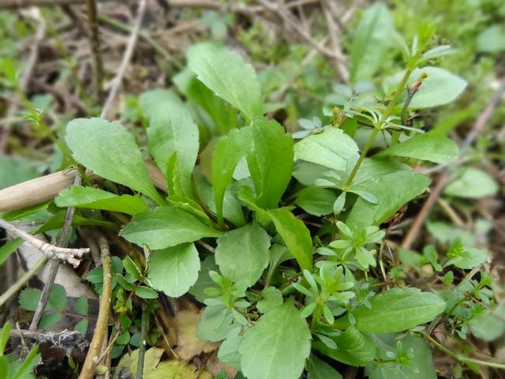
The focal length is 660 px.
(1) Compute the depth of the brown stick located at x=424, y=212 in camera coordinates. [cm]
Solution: 46.4 cm
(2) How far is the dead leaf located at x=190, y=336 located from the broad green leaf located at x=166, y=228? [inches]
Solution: 2.5 in
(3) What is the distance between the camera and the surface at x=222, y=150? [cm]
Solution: 35.3 cm
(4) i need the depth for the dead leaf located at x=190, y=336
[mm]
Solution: 371 mm
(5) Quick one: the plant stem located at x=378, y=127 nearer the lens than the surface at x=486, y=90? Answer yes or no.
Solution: Yes
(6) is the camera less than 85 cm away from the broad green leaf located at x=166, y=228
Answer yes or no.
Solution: Yes
